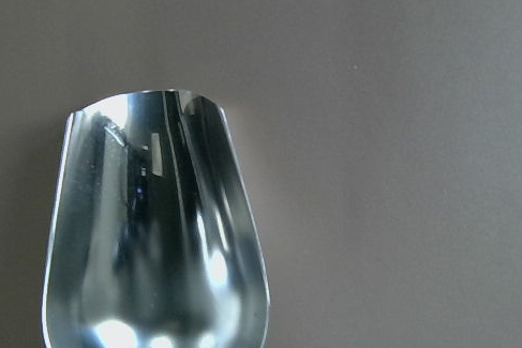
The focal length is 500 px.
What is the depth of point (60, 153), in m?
0.247
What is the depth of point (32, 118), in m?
0.245
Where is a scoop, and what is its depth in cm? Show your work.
Position in the image: (154, 304)
Edges: (45, 277), (265, 277)
Apparent size = 265 - 45 = 220 px
Actual size ≈ 10.2 cm
Depth = focal length × actual size / apparent size = 500 × 10.2 / 220 = 23.2 cm
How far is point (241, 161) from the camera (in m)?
0.244
